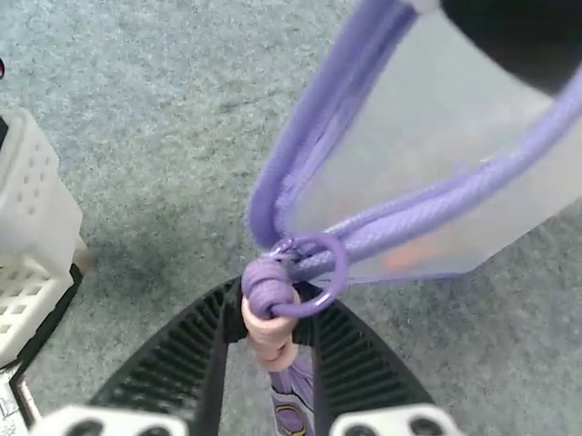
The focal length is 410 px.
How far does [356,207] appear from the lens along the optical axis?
0.286m

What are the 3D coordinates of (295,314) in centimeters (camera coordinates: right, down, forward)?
(-0.1, 2.6, 10.9)

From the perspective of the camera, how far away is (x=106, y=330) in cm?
22.7

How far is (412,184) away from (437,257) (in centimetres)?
5.8

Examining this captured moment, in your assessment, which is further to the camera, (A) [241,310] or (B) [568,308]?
(B) [568,308]

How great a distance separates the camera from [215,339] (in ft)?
0.326

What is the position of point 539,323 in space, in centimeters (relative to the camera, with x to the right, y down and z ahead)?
(14.8, 6.5, 25.4)

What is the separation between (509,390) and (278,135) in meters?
0.222

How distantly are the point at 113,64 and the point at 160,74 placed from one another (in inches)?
1.51

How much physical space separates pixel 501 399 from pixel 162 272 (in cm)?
20.8

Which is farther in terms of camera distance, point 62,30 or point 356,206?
point 62,30

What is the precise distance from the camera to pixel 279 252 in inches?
4.88

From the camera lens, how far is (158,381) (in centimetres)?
8.3

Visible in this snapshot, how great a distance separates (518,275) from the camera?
26.9 centimetres

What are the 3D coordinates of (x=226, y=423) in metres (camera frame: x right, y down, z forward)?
(-0.037, 0.105, 0.211)

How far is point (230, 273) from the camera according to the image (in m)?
0.250

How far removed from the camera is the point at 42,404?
206mm

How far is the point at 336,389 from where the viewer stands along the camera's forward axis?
0.283 feet

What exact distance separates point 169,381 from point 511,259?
0.835 feet

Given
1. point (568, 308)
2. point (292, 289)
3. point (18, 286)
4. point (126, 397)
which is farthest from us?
point (568, 308)

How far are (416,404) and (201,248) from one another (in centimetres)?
19.7

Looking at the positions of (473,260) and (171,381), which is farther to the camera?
(473,260)

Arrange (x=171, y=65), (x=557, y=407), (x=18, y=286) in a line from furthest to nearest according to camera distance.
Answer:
1. (x=171, y=65)
2. (x=557, y=407)
3. (x=18, y=286)
